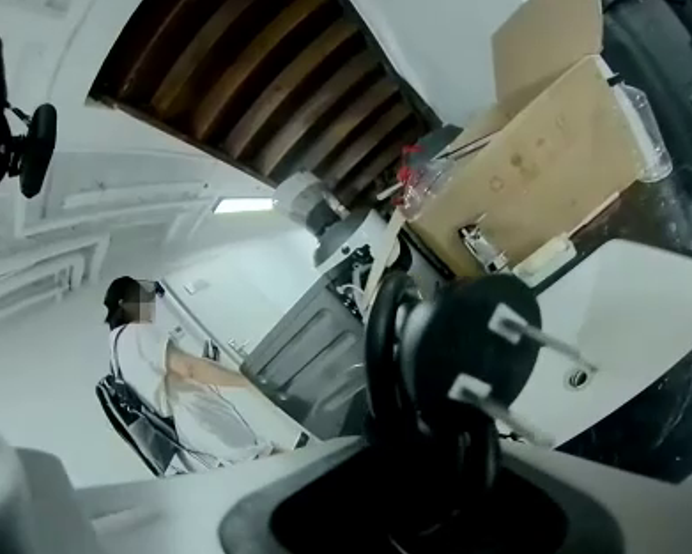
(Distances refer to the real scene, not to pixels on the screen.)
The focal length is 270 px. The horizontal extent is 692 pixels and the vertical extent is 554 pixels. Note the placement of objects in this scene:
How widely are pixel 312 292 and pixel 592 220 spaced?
74.6 centimetres

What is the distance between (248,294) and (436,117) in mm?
2694

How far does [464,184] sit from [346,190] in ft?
7.528

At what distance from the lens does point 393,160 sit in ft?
8.048

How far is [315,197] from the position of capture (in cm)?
183.9

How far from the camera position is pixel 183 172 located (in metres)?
2.251

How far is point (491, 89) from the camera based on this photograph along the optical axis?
1.031 meters

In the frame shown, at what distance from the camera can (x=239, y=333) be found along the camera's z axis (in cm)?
268.9

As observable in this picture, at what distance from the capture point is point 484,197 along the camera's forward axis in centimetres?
47.0

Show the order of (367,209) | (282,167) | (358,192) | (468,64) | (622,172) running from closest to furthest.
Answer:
1. (622,172)
2. (468,64)
3. (367,209)
4. (282,167)
5. (358,192)

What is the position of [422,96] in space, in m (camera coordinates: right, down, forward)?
(0.589, -1.626, 2.097)

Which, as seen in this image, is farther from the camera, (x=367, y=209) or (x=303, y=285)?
(x=303, y=285)

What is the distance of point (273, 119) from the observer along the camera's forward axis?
1.808 meters

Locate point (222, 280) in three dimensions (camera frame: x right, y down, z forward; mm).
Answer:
(-1388, 25, 3015)

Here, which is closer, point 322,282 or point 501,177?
point 501,177

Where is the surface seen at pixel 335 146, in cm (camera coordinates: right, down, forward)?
(-12.0, -107.0, 214.4)

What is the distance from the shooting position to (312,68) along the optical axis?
1.575 m

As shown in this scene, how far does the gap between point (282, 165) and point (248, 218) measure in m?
2.167

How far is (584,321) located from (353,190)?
2.565 metres

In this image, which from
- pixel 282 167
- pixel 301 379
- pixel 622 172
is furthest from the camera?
pixel 282 167

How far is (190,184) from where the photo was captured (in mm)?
2441

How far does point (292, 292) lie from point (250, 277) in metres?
0.609

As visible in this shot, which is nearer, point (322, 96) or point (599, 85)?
point (599, 85)
